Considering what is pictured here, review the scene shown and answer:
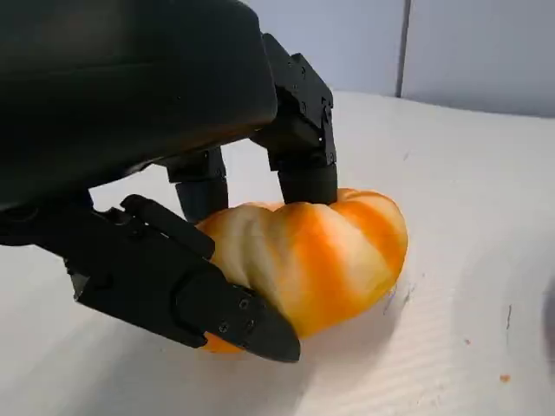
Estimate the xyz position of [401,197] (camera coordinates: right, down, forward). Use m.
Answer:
(0.094, -0.010, 0.267)

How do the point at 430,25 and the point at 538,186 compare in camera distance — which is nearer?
the point at 538,186

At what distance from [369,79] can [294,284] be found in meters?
0.404

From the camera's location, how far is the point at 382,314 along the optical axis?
0.580 feet

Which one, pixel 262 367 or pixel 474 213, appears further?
pixel 474 213

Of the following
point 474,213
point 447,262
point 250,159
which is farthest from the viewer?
point 250,159

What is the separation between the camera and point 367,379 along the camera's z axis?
14.8 cm

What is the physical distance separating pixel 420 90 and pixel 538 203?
0.749ft

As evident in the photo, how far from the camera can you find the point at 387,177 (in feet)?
0.959

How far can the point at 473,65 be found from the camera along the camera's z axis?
37.7 centimetres

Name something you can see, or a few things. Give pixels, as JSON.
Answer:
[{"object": "bun", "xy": [308, 255]}]

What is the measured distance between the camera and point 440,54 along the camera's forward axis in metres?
0.388

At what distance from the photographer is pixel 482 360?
0.497 ft

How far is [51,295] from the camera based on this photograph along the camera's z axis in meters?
0.201

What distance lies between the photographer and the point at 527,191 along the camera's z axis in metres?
0.263

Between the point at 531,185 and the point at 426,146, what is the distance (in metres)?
0.096

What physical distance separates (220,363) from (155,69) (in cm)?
13.9

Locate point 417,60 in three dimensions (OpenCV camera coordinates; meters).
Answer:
(0.161, -0.179, 0.404)
